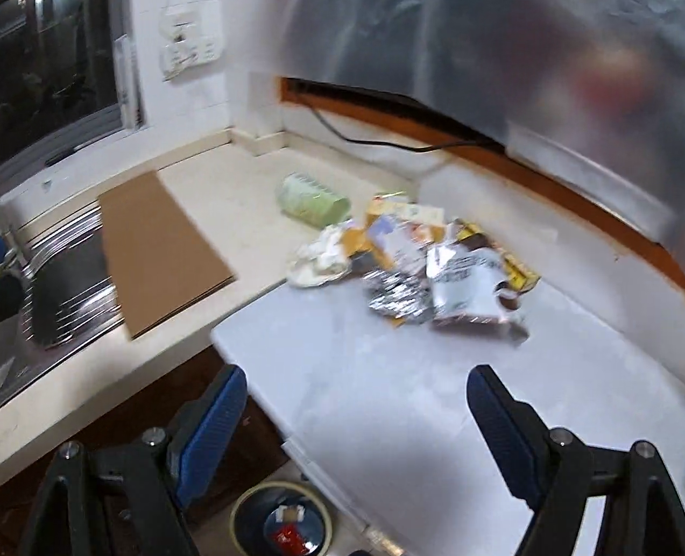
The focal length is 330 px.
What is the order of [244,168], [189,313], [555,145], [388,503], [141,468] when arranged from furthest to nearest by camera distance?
[244,168], [189,313], [555,145], [388,503], [141,468]

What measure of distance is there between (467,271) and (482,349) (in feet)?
0.309

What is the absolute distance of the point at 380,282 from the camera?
38.1 centimetres

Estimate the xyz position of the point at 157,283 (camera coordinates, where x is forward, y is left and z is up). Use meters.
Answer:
(0.413, 0.260, -0.007)

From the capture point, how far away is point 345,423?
0.292 m

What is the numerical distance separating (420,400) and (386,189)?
0.416 m

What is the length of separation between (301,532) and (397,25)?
114.6 centimetres

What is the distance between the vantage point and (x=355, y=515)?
0.231 meters

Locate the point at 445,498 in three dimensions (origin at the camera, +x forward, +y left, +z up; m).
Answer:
(0.233, -0.089, -0.196)

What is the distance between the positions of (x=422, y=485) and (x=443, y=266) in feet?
0.765

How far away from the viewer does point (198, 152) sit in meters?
0.771

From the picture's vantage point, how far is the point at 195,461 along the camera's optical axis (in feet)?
0.231

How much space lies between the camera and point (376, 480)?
0.250 metres

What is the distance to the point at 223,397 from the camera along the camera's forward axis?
3.75 inches

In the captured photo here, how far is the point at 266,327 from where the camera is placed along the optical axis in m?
0.375

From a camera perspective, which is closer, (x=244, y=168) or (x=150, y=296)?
(x=150, y=296)

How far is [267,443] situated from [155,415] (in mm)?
395

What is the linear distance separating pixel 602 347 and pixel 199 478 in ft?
1.568

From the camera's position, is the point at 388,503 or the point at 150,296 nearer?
the point at 388,503

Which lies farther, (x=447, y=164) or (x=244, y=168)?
(x=244, y=168)

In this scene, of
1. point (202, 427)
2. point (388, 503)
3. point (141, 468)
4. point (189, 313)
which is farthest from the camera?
point (189, 313)

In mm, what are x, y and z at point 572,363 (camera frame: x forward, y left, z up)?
(327, -285, -107)

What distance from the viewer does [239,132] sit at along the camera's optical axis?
773 mm
